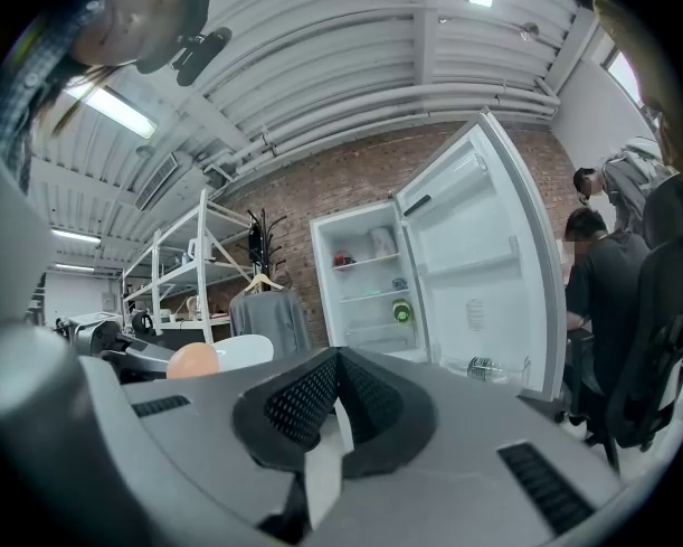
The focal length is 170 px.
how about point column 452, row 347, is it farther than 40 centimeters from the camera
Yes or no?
Yes.

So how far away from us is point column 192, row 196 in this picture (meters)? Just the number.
1.611

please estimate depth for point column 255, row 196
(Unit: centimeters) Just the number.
168.5

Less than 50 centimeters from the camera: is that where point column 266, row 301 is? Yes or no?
No.

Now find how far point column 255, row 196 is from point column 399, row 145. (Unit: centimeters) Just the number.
160.0

